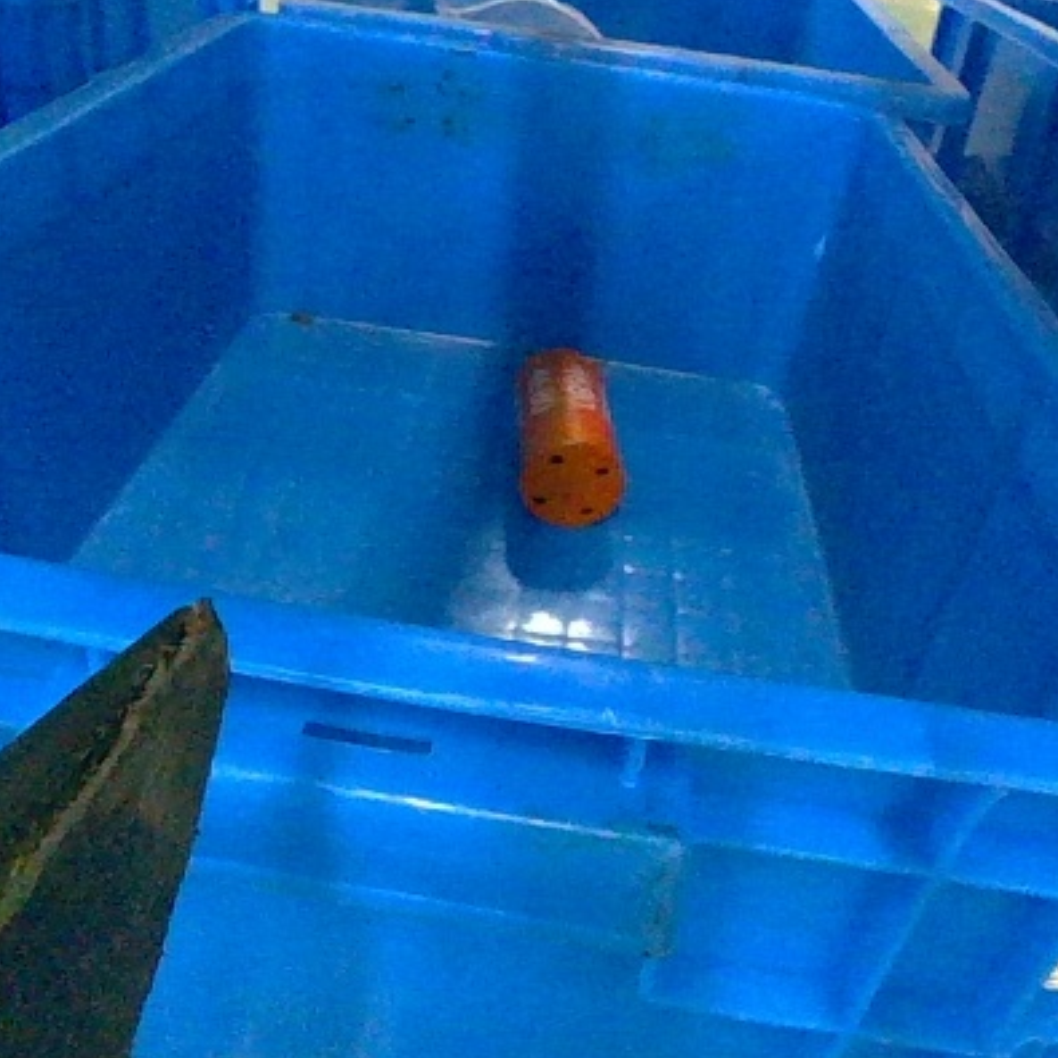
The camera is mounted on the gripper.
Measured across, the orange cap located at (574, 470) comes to 4.0 centimeters.
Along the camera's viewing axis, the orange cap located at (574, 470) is 45.5 centimeters out.
